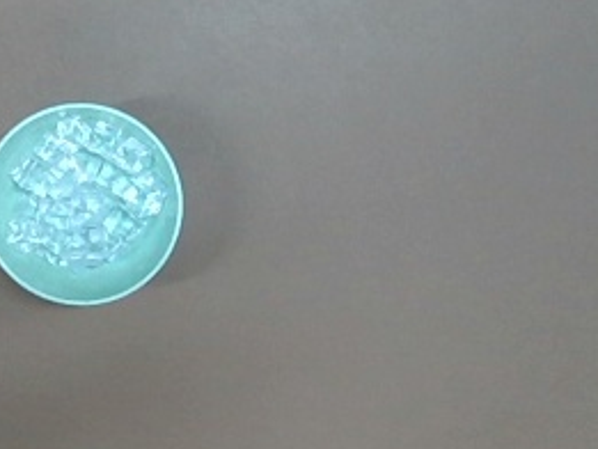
Q: How far does the camera sit from the pale green bowl seen at column 81, row 205? Measure in cm. Use a full sentence.
A: The z-distance from the camera to the pale green bowl seen at column 81, row 205 is 59.6 centimetres.
Q: Along the viewing direction, how far away is the point at column 26, row 60? Measure in cm. Use a full sentence.
A: From the lens, the point at column 26, row 60 is about 60.2 centimetres away.
Q: Estimate how far the pale green bowl seen at column 81, row 205 lies from the point at column 26, row 60 in the physical scene. Measure in cm. Use a full sentence.
A: The segment joining the point at column 26, row 60 and the pale green bowl seen at column 81, row 205 has a length of 11.0 centimetres.
Q: Where along the depth axis is the point at column 406, row 422, counting from the camera? Measure in cm. Use a full sentence.
A: From the look of it, the point at column 406, row 422 is 67.7 centimetres from the camera.
Q: the depth at the point at column 99, row 305? Measure in cm. Use a full sentence.
A: The distance from the camera to the point at column 99, row 305 is 63.0 centimetres.
Q: Give me the range from the camera to the point at column 175, row 152. Measure in cm. Use a full sentence.
A: From the look of it, the point at column 175, row 152 is 62.6 centimetres from the camera.
Q: Could you estimate how far the point at column 358, row 95 is from the camera? Measure in cm. Use a full sentence.
A: The point at column 358, row 95 sits 64.0 centimetres from the camera.
